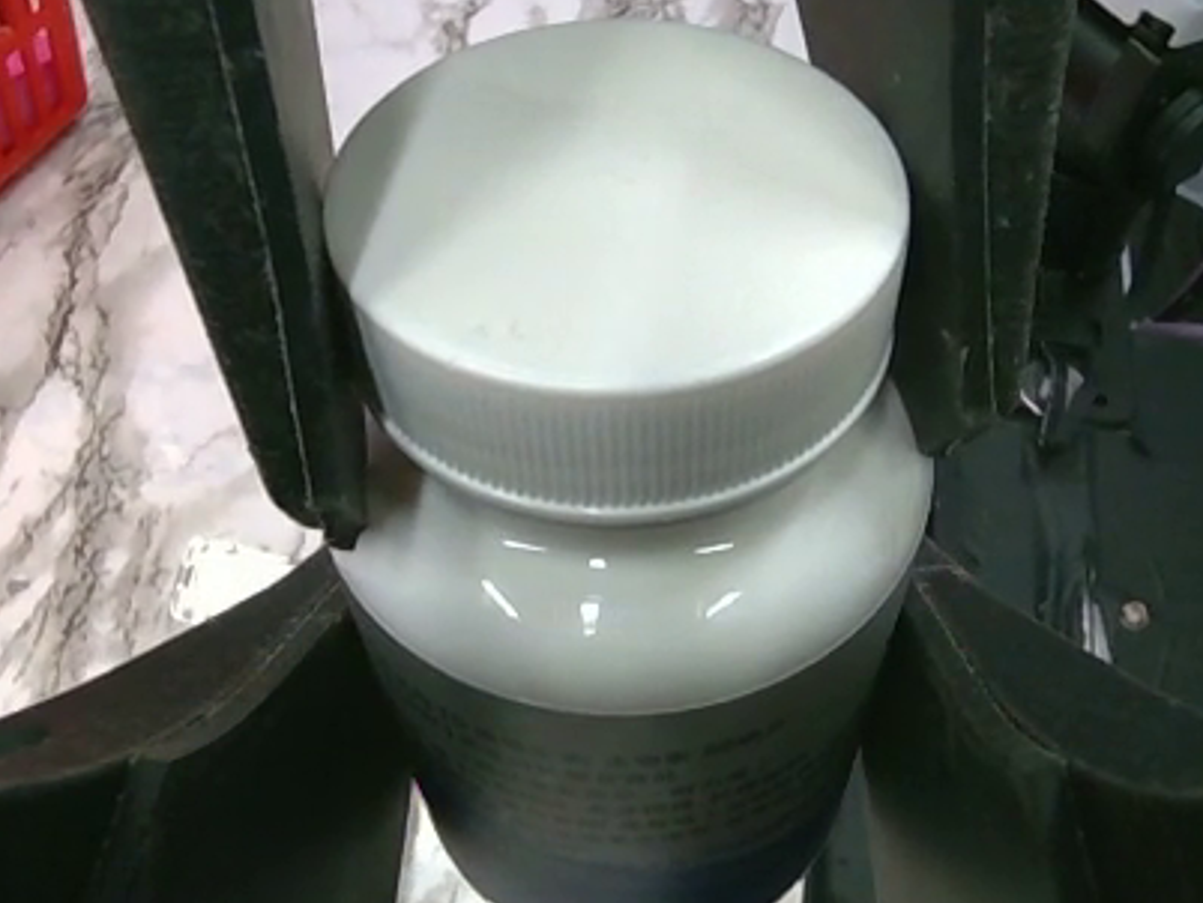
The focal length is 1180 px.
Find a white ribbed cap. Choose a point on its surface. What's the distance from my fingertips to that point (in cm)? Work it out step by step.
Where the fingertips would meet: pixel (643, 526), depth ≈ 14.9 cm
White ribbed cap: pixel (614, 237), depth ≈ 7.4 cm
Ahead = object depth − fingertip depth = 7.4 − 14.9 = -7.5 cm
Right of the fingertips ≈ 0.1 cm
Down from the fingertips ≈ -2.8 cm
Straight-line distance = √(ahead² + right² + down²) = √((-7.5)² + 0.1² + (-2.8)²) = 8.0 cm
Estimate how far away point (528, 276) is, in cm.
7.2
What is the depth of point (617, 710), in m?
0.09
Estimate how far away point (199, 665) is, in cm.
9.2
